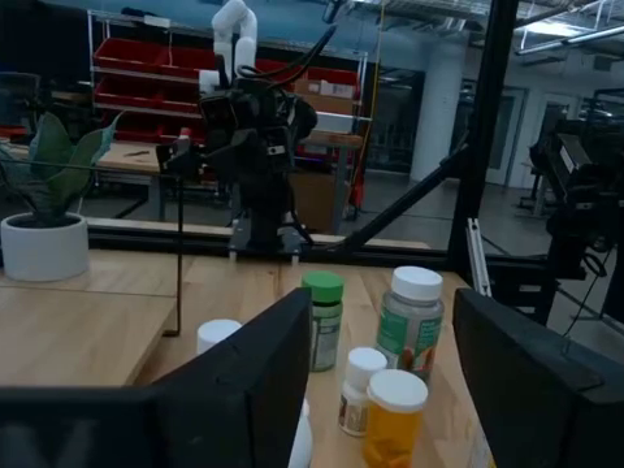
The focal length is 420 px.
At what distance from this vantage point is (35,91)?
3.52 m

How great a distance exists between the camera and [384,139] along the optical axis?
465.3 centimetres

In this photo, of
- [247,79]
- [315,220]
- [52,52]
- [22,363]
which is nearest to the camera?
[22,363]

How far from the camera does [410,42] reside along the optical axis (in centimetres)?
446.4

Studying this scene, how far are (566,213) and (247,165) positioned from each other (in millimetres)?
520

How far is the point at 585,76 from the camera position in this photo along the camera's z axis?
13.846ft

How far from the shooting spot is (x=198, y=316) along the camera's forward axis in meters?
0.55

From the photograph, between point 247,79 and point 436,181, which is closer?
point 247,79

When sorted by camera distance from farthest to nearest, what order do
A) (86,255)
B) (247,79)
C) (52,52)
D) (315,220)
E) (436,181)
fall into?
(52,52), (315,220), (436,181), (86,255), (247,79)

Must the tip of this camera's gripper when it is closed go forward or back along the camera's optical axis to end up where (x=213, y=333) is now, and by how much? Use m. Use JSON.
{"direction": "forward", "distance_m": 0.248}

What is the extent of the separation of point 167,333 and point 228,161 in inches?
8.55

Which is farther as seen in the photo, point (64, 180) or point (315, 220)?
point (315, 220)

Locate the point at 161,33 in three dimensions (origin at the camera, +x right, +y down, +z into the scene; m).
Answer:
(-1.437, -1.937, 4.207)

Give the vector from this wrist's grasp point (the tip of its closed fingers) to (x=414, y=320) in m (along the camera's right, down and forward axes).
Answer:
(0.077, 0.063, 0.288)

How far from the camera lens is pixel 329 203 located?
2623 mm

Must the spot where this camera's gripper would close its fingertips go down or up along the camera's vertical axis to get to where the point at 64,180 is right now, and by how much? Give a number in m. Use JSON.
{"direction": "up", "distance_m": 0.094}

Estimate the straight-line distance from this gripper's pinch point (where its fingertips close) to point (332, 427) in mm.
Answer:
302

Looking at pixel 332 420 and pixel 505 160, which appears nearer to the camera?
pixel 332 420

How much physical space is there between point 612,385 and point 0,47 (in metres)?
5.00

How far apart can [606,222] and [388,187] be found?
388.3cm

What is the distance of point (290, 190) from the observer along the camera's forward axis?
2.482ft

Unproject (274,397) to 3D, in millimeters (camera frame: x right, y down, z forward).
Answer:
(-6, 27, 71)

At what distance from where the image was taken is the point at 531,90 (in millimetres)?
4242

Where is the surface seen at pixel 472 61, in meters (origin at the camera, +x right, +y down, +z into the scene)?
(1.785, -1.918, 4.530)

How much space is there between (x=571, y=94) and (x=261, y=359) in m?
5.24

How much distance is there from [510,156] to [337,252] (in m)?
4.19

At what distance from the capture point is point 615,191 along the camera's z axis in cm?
60.8
